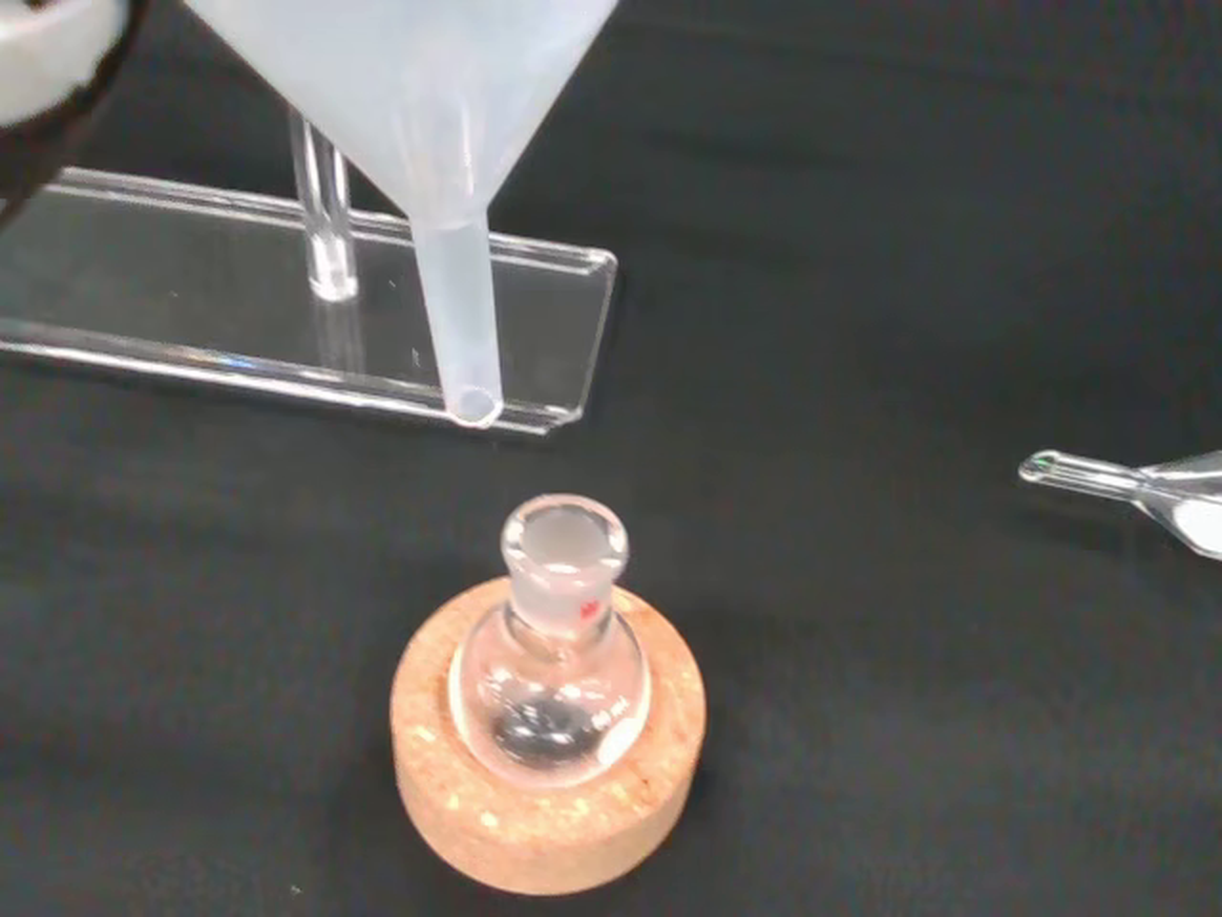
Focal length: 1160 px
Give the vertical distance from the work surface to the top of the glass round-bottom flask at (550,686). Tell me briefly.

Its top is 9.0 cm up.

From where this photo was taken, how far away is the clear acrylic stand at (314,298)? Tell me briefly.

Roughly 43.0 cm.

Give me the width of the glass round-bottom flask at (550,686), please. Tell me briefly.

Roughly 4.3 cm.

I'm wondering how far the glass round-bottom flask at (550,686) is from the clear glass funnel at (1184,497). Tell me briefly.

The distance is about 23.5 cm.

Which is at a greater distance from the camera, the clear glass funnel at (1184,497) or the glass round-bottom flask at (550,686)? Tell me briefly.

The farther one is the clear glass funnel.

